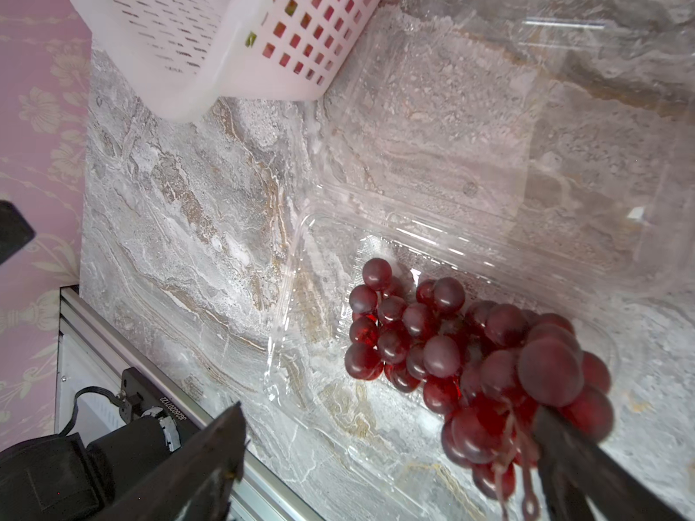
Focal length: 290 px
Up or down from the gripper's aim in the wrist cam: how far to the container @ (190, 51)?
Answer: 11.2 centimeters up.
What's the forward offset of the container @ (190, 51) from the fingertips along the tool axis?
Answer: Approximately 14.6 centimeters.
The container @ (190, 51), left of the hand or right of it?
Answer: Left.
